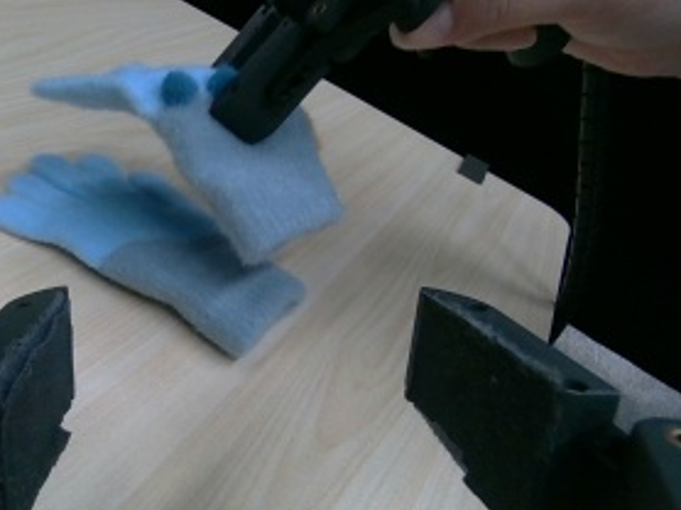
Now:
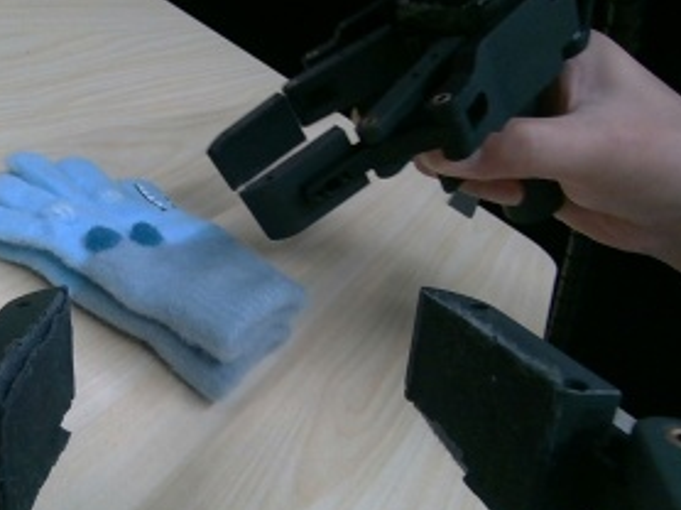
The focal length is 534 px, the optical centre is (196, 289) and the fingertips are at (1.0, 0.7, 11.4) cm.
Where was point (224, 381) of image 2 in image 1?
[246, 337]
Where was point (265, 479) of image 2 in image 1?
[289, 426]
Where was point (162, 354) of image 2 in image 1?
[187, 316]
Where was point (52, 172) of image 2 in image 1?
[68, 171]
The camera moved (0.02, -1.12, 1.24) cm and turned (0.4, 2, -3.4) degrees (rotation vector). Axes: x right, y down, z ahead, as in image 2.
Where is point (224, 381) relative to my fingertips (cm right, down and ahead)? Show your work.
In image 1: (246, 337)
Lens distortion: small
Corrected for the turn = (246, 337) rotated by (-0.4, -2, 3.4) degrees = (224, 343)
Shift in y = 343 - 381 = -38 px
Pixels from centre = 343 - 289 = 54 px
Depth = (focal length * move down - pixels from centre * move ahead) / shift = (534 * (-1.12) - 54 * 1.24) / (-38) = (-598.08 - 66.96) / (-38) = -665.04 / (-38) = 17.5 cm
Right of the camera = (x - centre x) * depth / focal length = (224 - 196) * 17.5 / 534 = 0.9 cm
Down from the camera = (y - centre y) * depth / focal length = (381 - 289) * 17.5 / 534 = 3.0 cm
From the fingertips = (right, down, depth) - fingertips = (0.9, 3.0, 17.5) - (1.0, 0.7, 11.4) = (-0.1, 2.3, 6.1) cm
If I closed now, would that point be between the fingertips? no
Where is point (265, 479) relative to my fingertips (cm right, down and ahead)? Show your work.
In image 1: (289, 426)
Lens distortion: small
Corrected for the turn = (289, 426) rotated by (-0.4, -2, 3.4) degrees = (262, 434)
Shift in y = 434 - 479 = -45 px
Pixels from centre = 434 - 289 = 145 px
Depth = (focal length * move down - pixels from centre * move ahead) / shift = (534 * (-1.12) - 145 * 1.24) / (-45) = (-598.08 - 179.8) / (-45) = -777.88 / (-45) = 17.3 cm
Right of the camera = (x - centre x) * depth / focal length = (265 - 196) * 17.3 / 534 = 2.2 cm
Down from the camera = (y - centre y) * depth / focal length = (479 - 289) * 17.3 / 534 = 6.2 cm
From the fingertips = (right, down, depth) - fingertips = (2.2, 6.2, 17.3) - (1.0, 0.7, 11.4) = (1.2, 5.5, 5.9) cm
If I closed now, would that point be between the fingertips? no
